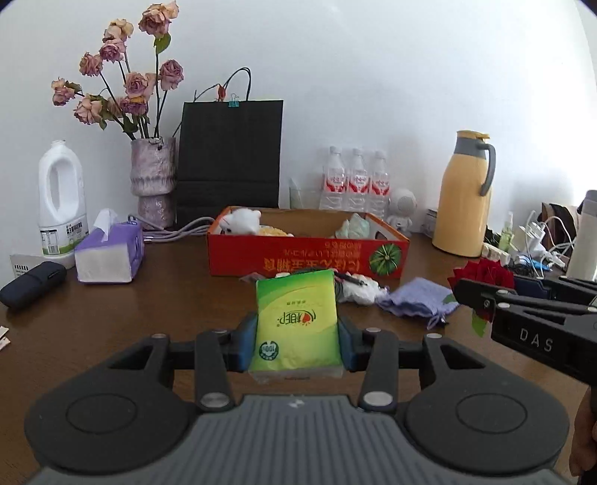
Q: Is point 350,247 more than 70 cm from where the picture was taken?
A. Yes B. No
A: B
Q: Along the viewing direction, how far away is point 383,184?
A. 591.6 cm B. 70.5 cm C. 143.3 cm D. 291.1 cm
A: B
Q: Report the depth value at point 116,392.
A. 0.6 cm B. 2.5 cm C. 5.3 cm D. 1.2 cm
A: C
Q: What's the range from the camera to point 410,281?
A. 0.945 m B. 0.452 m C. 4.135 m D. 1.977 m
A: B
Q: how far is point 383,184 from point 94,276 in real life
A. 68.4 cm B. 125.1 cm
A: A
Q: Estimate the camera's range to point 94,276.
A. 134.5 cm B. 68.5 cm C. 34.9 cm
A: C
